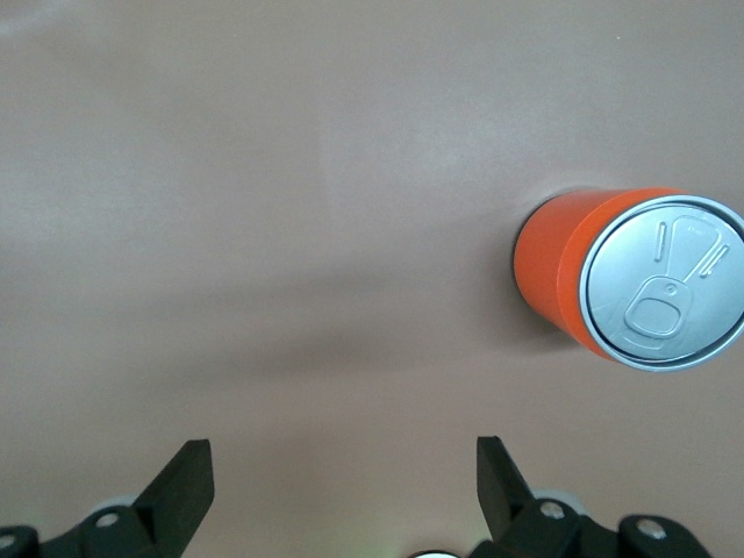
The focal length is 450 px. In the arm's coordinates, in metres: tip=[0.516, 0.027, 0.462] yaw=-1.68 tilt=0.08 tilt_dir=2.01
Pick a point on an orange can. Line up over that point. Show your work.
Orange can: pixel (634, 270)
Spot straight below the gripper: (387, 270)
Gap right in the picture ≈ 0.235 m
Gap up in the picture ≈ 0.025 m
Picture right, in the arm's axes = (cos(yaw), sin(yaw)) = (cos(-1.68), sin(-1.68)) = (-0.109, -0.994)
Picture up, in the arm's axes = (-sin(yaw), cos(yaw)) = (0.994, -0.109)
Move = gap right × picture right + gap up × picture up = 0.235 × (-0.109, -0.994) + 0.025 × (0.994, -0.109) = (-0.001, -0.236) m
New position = tip + move = (0.516, 0.027) + (-0.001, -0.236) = (0.515, -0.209) m
Distance to move = √((-0.001)² + (-0.236)²) = 0.236 m
Lined up before the move (within 0.02 m)? 0.236 ≥ 0.02, so no
